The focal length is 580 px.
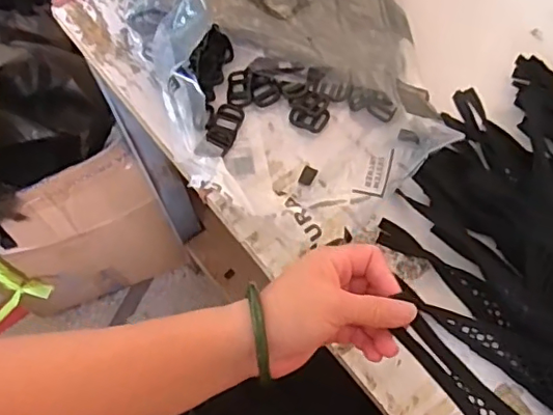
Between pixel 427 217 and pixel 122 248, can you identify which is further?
pixel 122 248

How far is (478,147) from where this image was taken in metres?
0.511

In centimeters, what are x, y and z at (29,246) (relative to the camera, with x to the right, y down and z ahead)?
(-38.6, 6.6, 92.8)

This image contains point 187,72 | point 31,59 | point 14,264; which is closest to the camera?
point 187,72

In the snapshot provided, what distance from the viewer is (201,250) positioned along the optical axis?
3.636 feet

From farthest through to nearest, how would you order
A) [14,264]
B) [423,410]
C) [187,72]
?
[14,264]
[187,72]
[423,410]

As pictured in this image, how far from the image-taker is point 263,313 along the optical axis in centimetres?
36.4

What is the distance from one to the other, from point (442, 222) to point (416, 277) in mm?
55

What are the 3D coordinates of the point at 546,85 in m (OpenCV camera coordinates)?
(0.258, -0.113, 0.553)

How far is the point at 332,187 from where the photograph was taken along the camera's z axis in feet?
1.722

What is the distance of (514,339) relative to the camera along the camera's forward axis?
45.0 cm

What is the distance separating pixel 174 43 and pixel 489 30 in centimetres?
31.4

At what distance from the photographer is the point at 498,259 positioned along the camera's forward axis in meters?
0.478

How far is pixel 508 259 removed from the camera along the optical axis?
47.5 centimetres

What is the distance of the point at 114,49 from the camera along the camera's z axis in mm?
598

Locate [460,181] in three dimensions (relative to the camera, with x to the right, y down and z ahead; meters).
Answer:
(0.158, -0.021, 0.492)

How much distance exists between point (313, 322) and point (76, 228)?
0.666 meters

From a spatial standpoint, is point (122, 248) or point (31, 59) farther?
point (122, 248)

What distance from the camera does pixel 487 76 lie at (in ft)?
1.857

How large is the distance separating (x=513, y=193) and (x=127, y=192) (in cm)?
62.1

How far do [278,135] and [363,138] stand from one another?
0.080 m

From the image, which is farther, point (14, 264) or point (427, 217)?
point (14, 264)

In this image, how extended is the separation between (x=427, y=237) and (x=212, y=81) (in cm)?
24.9
